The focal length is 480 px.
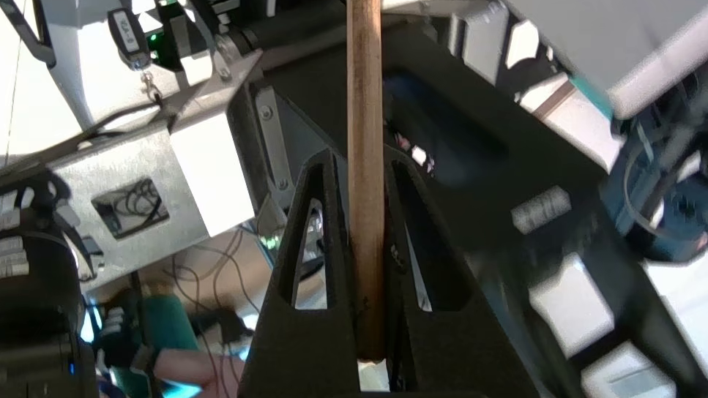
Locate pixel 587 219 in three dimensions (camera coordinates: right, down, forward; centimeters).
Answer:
(14.3, 1.3, 30.9)

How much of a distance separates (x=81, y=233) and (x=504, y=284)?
343 millimetres

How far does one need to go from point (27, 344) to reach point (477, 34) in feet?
1.516

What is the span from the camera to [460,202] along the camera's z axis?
0.983ft

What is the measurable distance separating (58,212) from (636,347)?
0.438 m

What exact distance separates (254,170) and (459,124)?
0.637 feet

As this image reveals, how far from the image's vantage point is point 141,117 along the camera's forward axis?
38.1 cm

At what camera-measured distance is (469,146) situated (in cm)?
35.5

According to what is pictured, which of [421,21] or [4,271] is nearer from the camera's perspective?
[4,271]

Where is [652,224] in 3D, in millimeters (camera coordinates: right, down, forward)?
(310, 26, 528)

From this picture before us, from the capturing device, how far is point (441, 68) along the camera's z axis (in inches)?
15.49

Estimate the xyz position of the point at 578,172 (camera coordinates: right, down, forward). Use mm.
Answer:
(143, -18, 320)

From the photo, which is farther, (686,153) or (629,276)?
(686,153)

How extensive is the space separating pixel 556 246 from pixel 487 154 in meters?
0.080

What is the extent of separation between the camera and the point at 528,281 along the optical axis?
301mm

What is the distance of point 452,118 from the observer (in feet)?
1.197

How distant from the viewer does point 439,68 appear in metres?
0.394

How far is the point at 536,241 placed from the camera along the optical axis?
0.291m

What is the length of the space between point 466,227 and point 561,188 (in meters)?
0.072

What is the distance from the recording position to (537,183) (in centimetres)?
31.2
